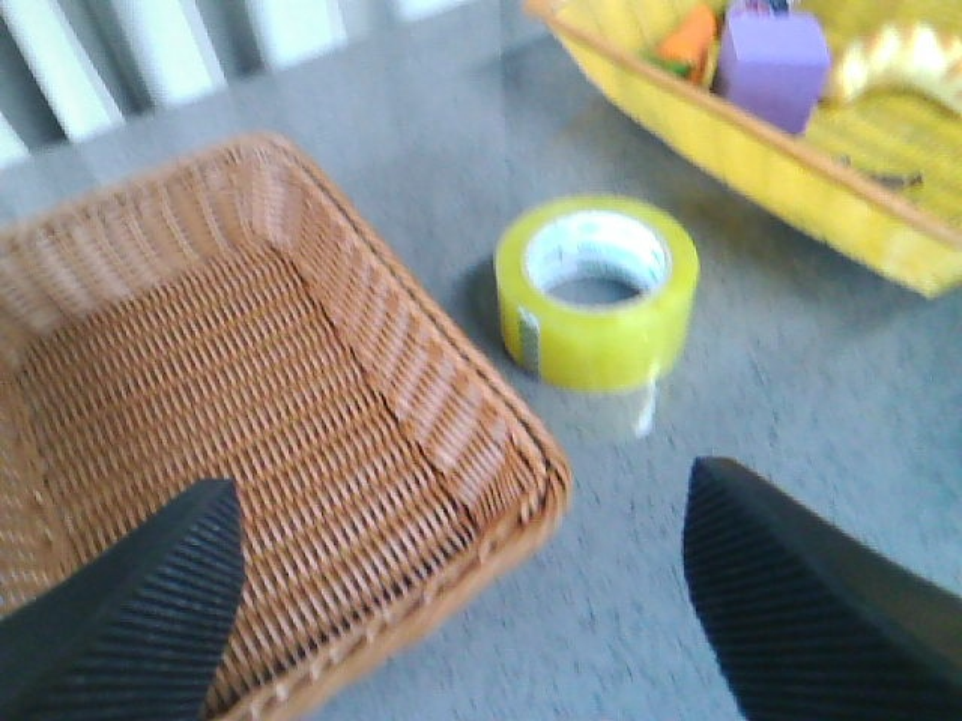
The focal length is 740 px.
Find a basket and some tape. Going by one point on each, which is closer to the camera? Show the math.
Basket: at (208, 322), depth ~ 44.6 cm
Tape: at (612, 346), depth ~ 37.9 cm
Depths: 37.9 < 44.6
Closer to the camera: tape
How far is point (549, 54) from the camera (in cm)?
65.5
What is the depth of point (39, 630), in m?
0.069
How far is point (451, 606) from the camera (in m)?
0.264
